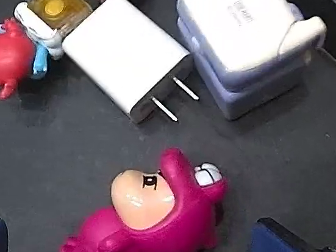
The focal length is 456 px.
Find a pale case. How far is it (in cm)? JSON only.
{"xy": [243, 35], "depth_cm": 15.1}
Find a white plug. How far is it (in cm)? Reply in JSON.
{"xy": [128, 53], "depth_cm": 18.6}
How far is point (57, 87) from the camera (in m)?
0.210
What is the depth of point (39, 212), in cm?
19.1
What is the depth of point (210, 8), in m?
0.157
